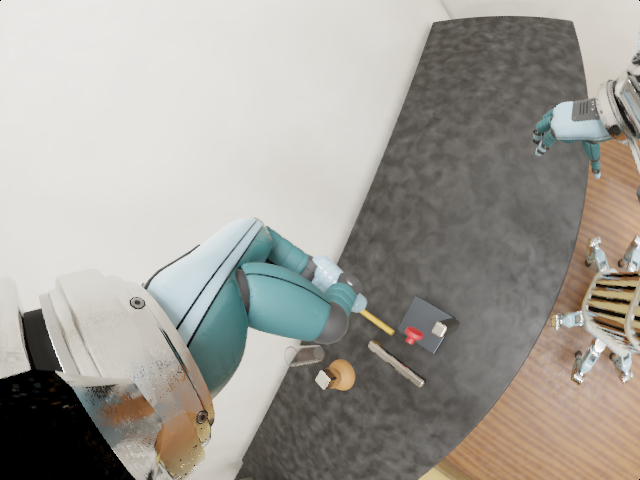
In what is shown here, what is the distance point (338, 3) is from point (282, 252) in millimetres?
829

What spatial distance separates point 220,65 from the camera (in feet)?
1.36

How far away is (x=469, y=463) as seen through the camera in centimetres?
81.8

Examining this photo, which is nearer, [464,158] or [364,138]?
[464,158]

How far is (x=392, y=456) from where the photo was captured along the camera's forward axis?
1.590 ft

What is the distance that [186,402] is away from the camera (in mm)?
38

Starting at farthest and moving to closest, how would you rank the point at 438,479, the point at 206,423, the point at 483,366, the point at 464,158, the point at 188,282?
the point at 438,479 > the point at 464,158 > the point at 483,366 > the point at 188,282 > the point at 206,423

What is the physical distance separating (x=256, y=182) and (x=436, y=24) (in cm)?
108.2

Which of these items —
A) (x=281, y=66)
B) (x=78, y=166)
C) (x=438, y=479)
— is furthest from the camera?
(x=438, y=479)

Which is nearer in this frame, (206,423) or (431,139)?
(206,423)

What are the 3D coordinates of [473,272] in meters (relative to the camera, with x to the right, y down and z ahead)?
(0.374, 0.079, 0.500)

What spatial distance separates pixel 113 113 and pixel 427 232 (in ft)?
2.69

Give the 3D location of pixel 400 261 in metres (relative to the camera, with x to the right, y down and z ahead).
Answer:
(0.230, 0.061, 0.659)

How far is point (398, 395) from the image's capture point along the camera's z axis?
21.60 inches

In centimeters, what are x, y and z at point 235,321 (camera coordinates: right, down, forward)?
(-2.5, 2.4, 6.6)

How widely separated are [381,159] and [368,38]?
44.3 cm

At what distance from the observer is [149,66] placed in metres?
0.32

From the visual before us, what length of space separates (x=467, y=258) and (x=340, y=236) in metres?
0.43

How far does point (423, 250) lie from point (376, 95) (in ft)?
1.77

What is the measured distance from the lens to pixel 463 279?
0.52 m

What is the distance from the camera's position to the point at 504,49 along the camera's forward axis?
1.520ft

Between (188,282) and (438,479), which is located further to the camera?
(438,479)

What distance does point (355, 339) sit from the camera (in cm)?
70.3
